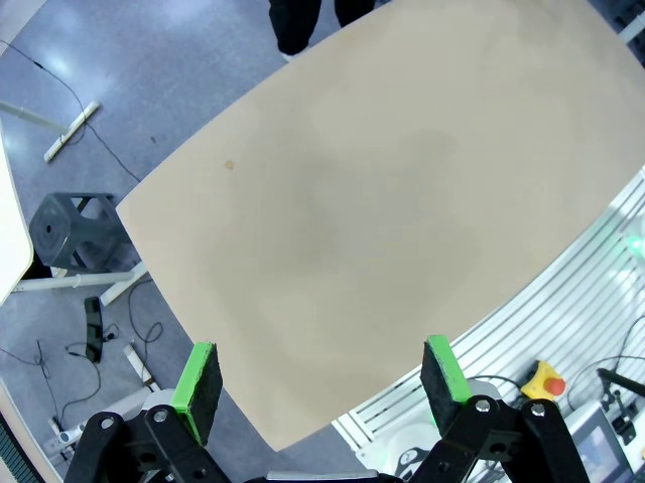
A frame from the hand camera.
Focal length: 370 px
> Find the distance between the spot at pixel column 95, row 119 and the camera.
5.7 feet
> Find the distance between the bench at column 363, row 201 and the camera.
2.1 feet
> Find the distance between the spot at pixel column 344, row 47 and the camera.
2.1 feet
> Find the distance between the spot at pixel column 48, row 391 and the camera.
5.8 feet
> Find the distance between the spot at pixel column 56, row 414 and the camera.
5.7 feet
> Find the distance between the spot at pixel column 312, row 368 and the camera.
2.1 feet
> Work out how far the spot at pixel column 47, row 155 is from the camera's viewpoint.
5.7 feet
